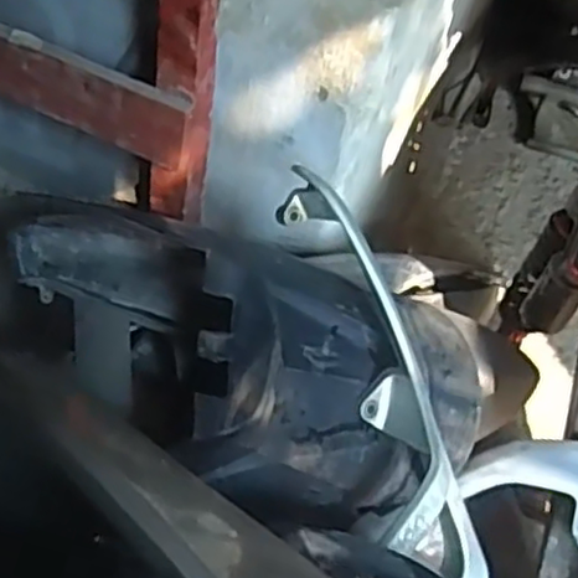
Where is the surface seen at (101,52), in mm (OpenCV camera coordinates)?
(-227, -286, 991)

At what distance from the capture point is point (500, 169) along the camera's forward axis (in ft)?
4.447

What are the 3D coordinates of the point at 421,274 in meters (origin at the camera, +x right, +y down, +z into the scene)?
(0.155, -0.017, 0.998)

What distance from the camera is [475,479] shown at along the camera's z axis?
0.827 metres

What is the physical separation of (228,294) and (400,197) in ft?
2.061

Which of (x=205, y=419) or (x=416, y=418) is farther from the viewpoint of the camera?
(x=416, y=418)

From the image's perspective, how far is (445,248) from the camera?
1.228 m

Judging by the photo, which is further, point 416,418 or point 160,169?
point 160,169

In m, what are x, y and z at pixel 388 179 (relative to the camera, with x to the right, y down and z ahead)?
(0.144, -0.159, 1.214)

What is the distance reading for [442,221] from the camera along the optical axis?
1262mm

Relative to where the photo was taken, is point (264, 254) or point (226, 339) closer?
point (226, 339)

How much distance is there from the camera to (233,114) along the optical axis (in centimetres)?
96.0

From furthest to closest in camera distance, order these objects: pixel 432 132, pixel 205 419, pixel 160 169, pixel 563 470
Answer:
pixel 432 132, pixel 160 169, pixel 563 470, pixel 205 419

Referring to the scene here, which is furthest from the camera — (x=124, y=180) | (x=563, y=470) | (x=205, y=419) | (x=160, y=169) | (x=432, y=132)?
(x=432, y=132)

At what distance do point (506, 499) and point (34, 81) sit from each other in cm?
73.0

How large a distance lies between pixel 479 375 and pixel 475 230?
0.432 metres

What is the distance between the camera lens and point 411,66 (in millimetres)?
983

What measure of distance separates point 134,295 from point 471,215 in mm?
643

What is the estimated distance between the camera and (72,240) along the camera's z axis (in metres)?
0.816

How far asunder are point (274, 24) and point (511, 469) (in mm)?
496

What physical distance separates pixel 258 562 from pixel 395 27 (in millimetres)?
561

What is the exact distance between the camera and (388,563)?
66.4cm

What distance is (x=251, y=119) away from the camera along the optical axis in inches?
37.57
